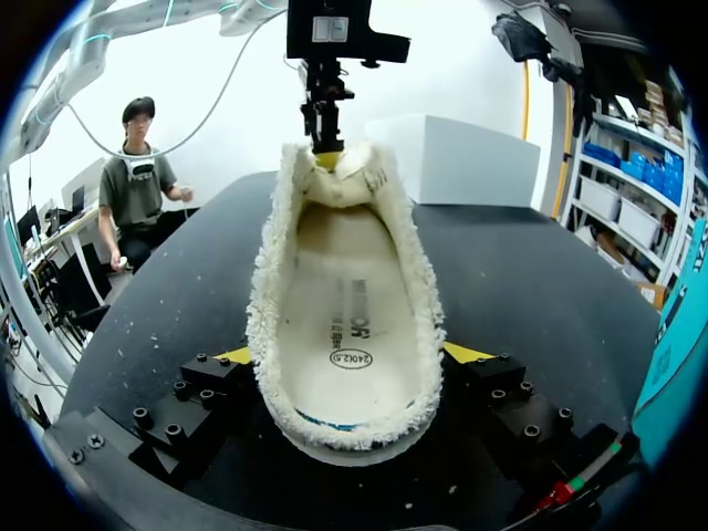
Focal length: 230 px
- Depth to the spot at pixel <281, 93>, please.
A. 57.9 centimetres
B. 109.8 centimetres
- B
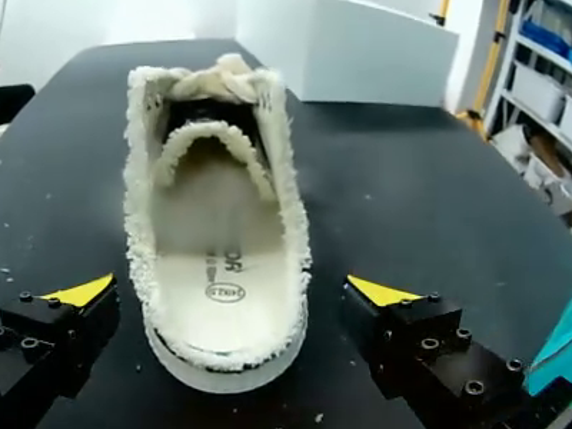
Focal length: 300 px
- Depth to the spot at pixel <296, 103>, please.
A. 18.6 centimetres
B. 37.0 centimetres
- B
